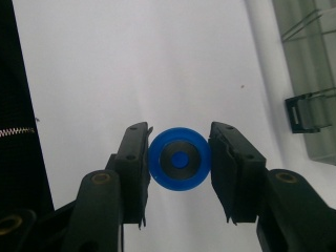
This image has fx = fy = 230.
The small blue round disc @ (180,160) has a depth from the camera of 8.9 cm.
The distance between the lens and pixel (331,94) is 13.9 cm.
Along the camera's viewing axis, pixel (109,190) is 5.9 cm out.
Comparing pixel (90,15) with pixel (220,141), the nearer to the camera is pixel (220,141).
The 3D distance between the small blue round disc @ (180,160) and pixel (58,95) comes to 12.4 cm.
The 3D distance between pixel (331,94) and pixel (123,175) comes to 13.6 cm.
The depth of pixel (251,32) is 18.0 cm.
From the viewpoint, pixel (58,95) is farther than pixel (123,175) by approximately 10.0 cm.
